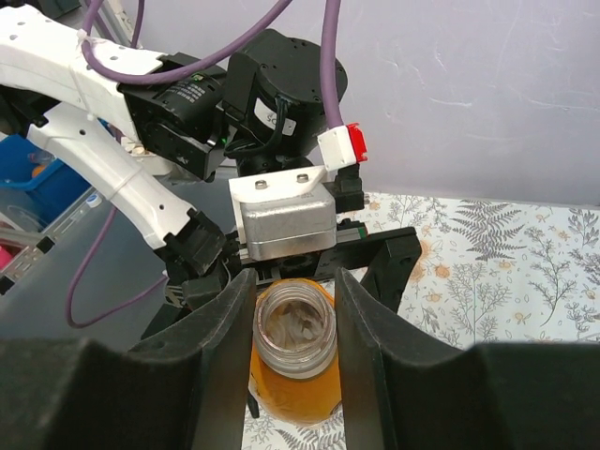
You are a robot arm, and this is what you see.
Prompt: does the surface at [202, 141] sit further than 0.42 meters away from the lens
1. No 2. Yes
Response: 1

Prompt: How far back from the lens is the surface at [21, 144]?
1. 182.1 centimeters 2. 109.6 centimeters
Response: 2

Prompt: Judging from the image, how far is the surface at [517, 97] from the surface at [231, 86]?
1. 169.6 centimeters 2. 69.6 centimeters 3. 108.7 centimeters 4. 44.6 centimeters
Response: 4

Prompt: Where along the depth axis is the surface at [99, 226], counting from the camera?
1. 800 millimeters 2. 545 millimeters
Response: 1

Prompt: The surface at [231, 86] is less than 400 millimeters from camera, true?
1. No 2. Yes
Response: 2

